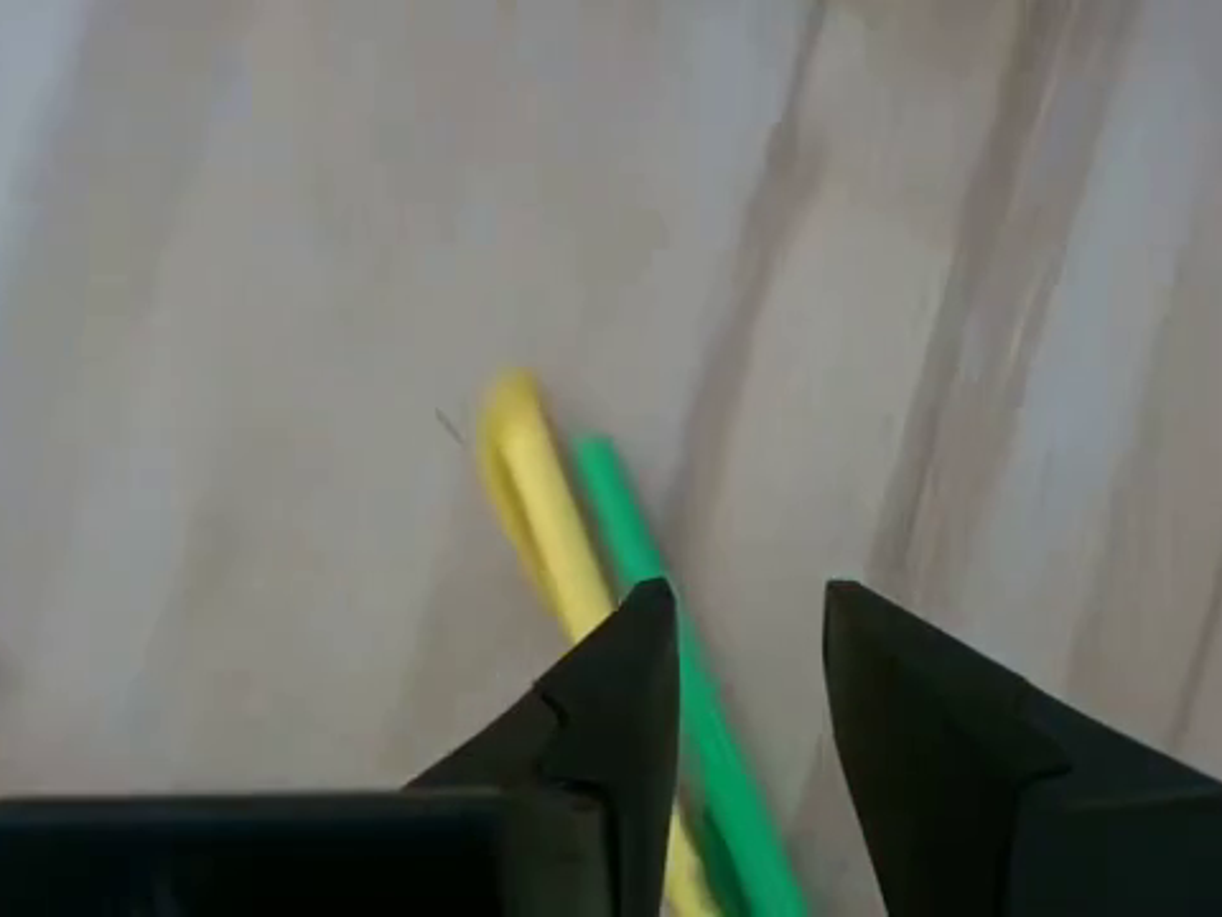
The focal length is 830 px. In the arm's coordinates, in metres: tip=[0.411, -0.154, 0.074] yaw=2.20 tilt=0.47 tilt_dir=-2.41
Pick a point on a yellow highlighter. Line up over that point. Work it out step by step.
Yellow highlighter: at (520, 467)
Where the gripper would land: (731, 594)
Gap right in the image: about -0.044 m
Gap up in the image: about 0.027 m
Image right, in the arm's axes = (cos(yaw), sin(yaw)) = (cos(2.20), sin(2.20)) = (-0.589, 0.808)
Image up, in the arm's axes = (-sin(yaw), cos(yaw)) = (-0.808, -0.589)
Move = gap right * image right + gap up * image up = -0.044 * (-0.589, 0.808) + 0.027 * (-0.808, -0.589) = (0.004, -0.051) m
New position = tip + move = (0.411, -0.154) + (0.004, -0.051) = (0.415, -0.205) m
Length of the move = sqrt(0.004^2 + (-0.051)^2) = 0.051 m
Lined up before the move (within 0.02 m)? 0.051 >= 0.02, so no
